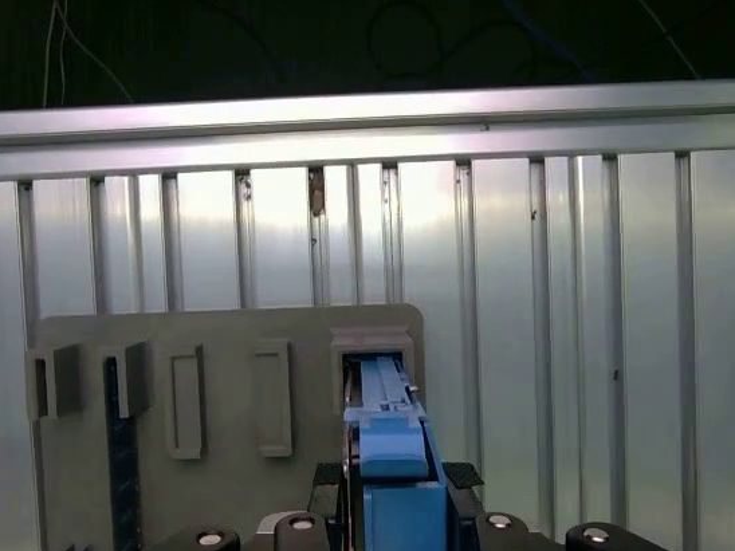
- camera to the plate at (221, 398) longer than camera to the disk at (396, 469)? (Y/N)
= Y
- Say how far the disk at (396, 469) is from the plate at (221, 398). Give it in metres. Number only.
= 0.17
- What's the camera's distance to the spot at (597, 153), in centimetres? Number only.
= 29
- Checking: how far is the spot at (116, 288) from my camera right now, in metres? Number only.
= 0.29
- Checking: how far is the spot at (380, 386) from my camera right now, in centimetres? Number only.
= 19
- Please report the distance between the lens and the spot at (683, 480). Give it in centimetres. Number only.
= 29
